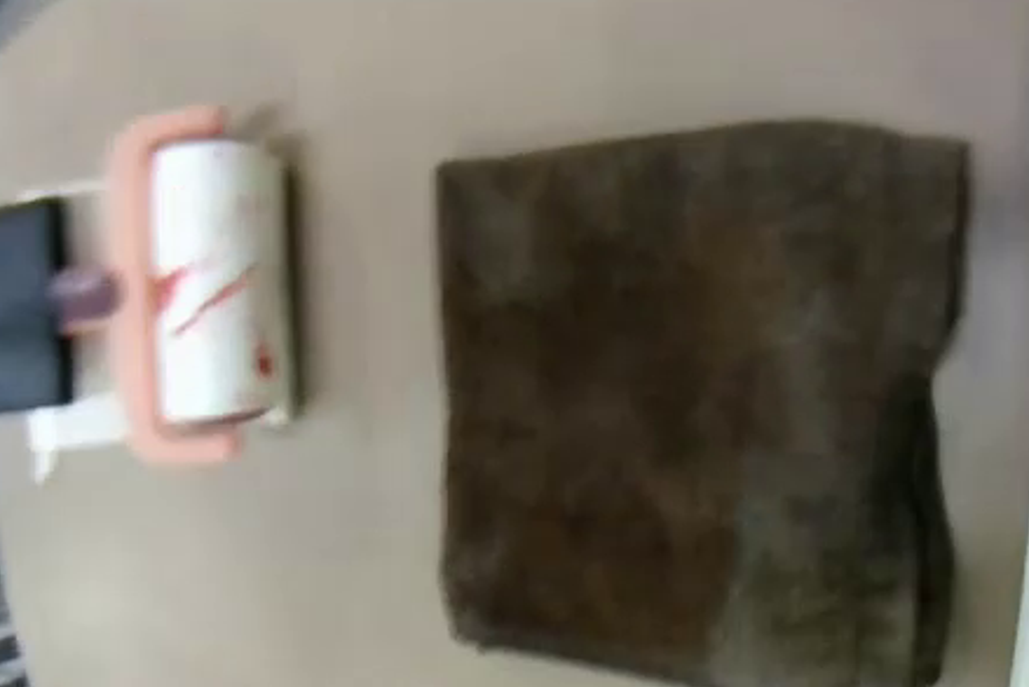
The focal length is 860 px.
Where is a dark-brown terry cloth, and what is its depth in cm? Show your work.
Location: (699, 322)
Endpoints: (703, 132), (703, 685)
Size in pixels = 685 - 132 = 553 px
Real size ~ 16.1 cm
Depth = focal length * real size / size in pixels = 860 * 16.1 / 553 = 25.0 cm
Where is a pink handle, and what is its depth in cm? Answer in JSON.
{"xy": [158, 441], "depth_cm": 30.1}
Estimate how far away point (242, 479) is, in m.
0.37
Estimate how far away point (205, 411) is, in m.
0.29
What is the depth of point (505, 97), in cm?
26.3
